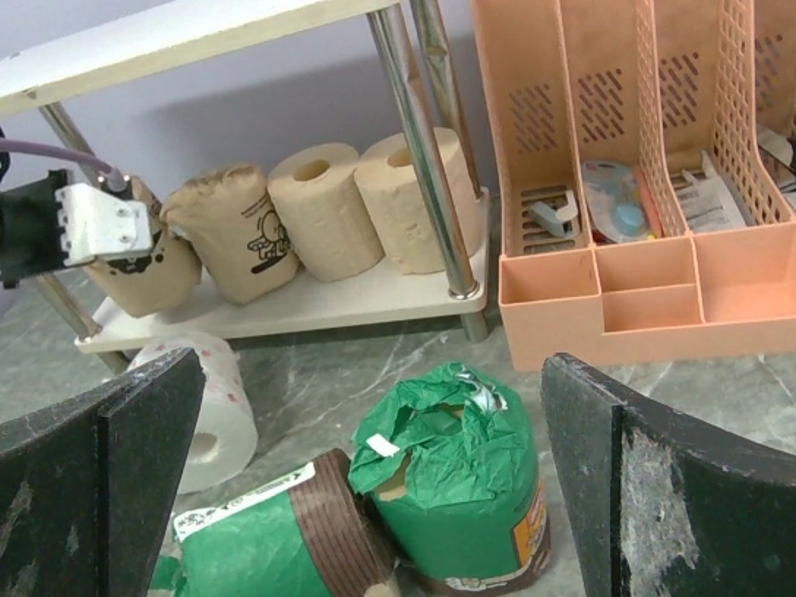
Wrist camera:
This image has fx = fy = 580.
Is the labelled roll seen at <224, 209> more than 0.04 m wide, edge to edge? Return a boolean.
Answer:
true
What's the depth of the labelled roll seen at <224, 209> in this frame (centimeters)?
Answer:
About 56.9 cm from the camera.
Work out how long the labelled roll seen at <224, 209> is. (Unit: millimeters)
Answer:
I'd put the labelled roll seen at <224, 209> at 144 mm.
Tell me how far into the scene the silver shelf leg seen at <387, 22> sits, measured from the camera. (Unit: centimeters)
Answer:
The depth is 39.1 cm.
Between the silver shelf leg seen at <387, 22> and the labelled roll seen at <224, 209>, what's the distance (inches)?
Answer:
Looks like 10.3 in.
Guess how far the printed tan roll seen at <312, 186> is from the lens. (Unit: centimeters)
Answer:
It's roughly 57.4 cm from the lens.
